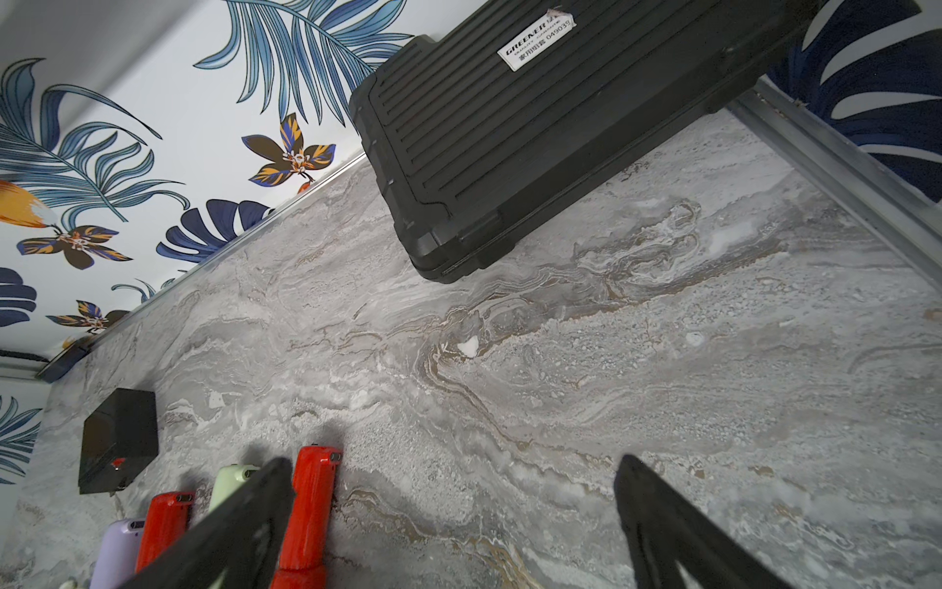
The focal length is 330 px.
<question>gripper axis vs the black case seen at x=488, y=144: inside 0.031 metres? (yes/no)</question>
<answer>no</answer>
<question>Along the approach axis only, how far from the fingertips to the black case seen at x=488, y=144?</question>
<answer>around 0.249 metres</answer>
